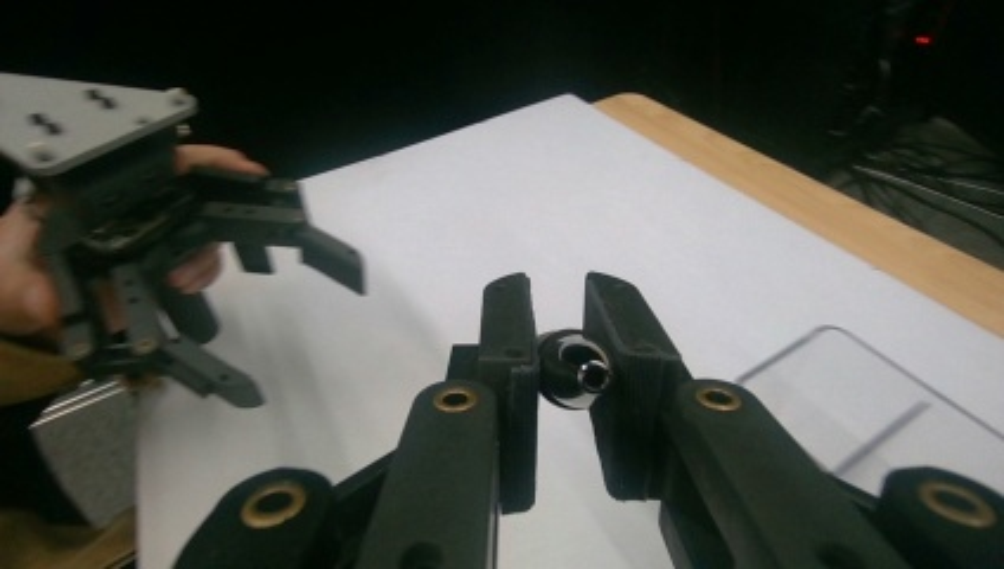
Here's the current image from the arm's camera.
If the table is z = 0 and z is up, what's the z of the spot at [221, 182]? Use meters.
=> 0.138 meters
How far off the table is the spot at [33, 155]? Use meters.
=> 0.183 meters
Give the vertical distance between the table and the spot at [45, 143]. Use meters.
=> 0.185 meters
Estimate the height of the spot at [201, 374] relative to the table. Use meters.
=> 0.113 meters
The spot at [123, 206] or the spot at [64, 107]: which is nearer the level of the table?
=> the spot at [123, 206]
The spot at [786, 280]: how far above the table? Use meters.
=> 0.000 meters
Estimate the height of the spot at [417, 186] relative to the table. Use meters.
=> 0.000 meters
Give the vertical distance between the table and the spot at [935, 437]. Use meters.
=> 0.096 meters
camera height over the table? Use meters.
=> 0.272 meters
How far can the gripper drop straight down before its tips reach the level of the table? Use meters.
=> 0.190 meters
